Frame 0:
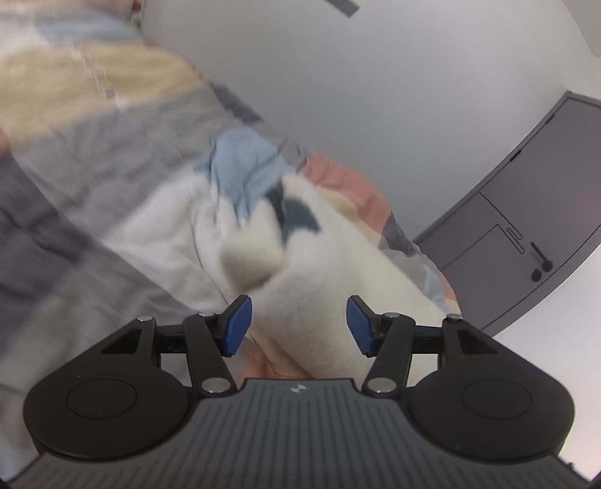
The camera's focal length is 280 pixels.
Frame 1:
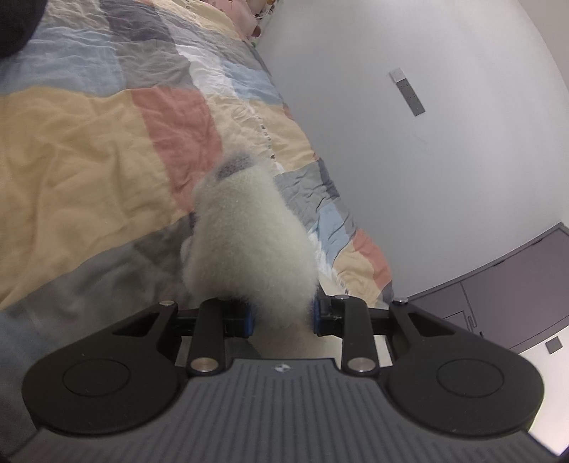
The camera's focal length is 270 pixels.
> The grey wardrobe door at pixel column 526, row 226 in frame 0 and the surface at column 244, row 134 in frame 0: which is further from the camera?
Looks like the grey wardrobe door at pixel column 526, row 226 in frame 0.
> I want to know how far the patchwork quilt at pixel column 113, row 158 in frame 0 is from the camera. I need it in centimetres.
Approximately 26.3cm.
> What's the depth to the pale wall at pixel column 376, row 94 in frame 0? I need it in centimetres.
143.8cm.
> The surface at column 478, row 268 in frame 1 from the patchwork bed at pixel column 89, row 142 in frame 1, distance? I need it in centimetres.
Roughly 241.9cm.
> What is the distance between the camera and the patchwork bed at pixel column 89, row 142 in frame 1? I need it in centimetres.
Depth: 24.4cm.
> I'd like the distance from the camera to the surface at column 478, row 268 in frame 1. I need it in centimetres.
Approximately 175.9cm.
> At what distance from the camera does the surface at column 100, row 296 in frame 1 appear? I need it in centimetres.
20.4cm, roughly.
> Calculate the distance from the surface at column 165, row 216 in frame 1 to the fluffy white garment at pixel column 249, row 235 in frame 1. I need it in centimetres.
It comes to 26.2cm.
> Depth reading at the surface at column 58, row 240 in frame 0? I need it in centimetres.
Around 15.0cm.
